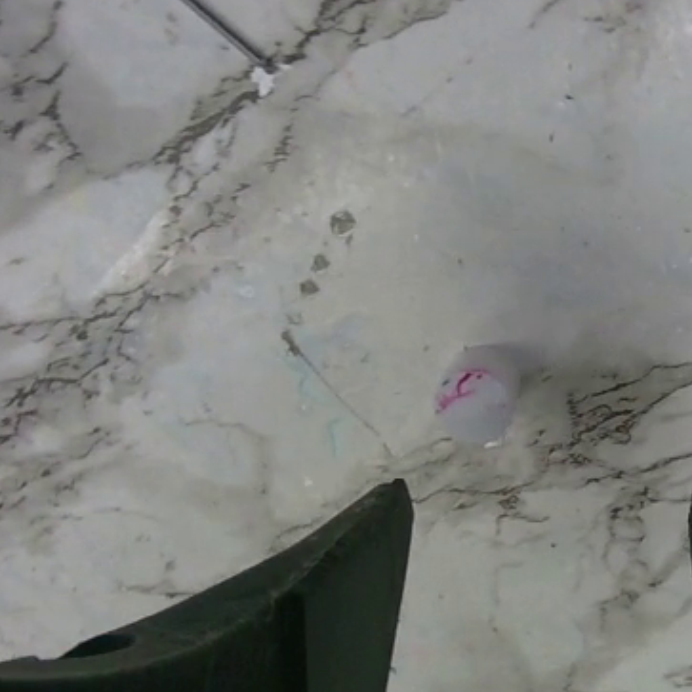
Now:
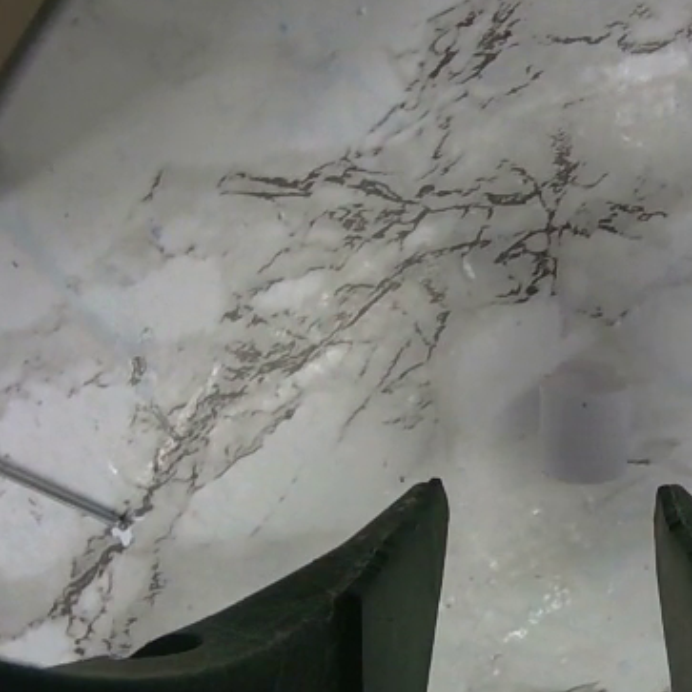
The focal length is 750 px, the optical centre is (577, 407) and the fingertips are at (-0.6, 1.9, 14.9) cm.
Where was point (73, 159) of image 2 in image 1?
out of view
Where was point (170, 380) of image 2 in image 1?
out of view
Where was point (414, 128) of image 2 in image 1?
out of view
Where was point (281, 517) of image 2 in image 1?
[442, 101]
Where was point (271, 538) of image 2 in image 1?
[425, 123]
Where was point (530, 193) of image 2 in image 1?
out of view
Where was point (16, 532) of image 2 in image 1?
[142, 50]
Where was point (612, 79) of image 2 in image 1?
out of view
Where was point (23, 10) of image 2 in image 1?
out of view
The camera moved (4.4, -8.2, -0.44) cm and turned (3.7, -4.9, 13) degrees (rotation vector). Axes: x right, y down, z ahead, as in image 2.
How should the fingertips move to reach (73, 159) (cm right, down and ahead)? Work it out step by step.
In image 1: out of view, so can't triangulate
Depth ~ 16.7 cm
Right of the camera ~ -11.4 cm
Down from the camera ~ -5.6 cm
From the fingertips = (right, down, depth) - fingertips = (-11.4, -5.6, 16.7) - (-0.6, 1.9, 14.9) = (-10.8, -7.5, 1.8) cm
Between the fingers? no
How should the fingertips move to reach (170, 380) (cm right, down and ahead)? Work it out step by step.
In image 1: out of view, so can't triangulate
Depth ~ 18.0 cm
Right of the camera = (x - centre x) * depth / focal length = (170 - 577) * 18.0 / 750 = -9.8 cm
Down from the camera = (y - centre y) * depth / focal length = (380 - 407) * 18.0 / 750 = -0.6 cm
From the fingertips = (right, down, depth) - fingertips = (-9.8, -0.6, 18.0) - (-0.6, 1.9, 14.9) = (-9.2, -2.5, 3.1) cm
Between the fingers? no
